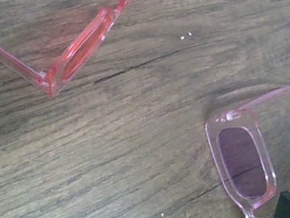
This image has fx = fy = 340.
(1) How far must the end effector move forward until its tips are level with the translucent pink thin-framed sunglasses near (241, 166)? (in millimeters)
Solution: About 138 millimeters along the axis.
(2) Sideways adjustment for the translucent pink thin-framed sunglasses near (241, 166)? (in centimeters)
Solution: 9.4 centimeters right, roughly.
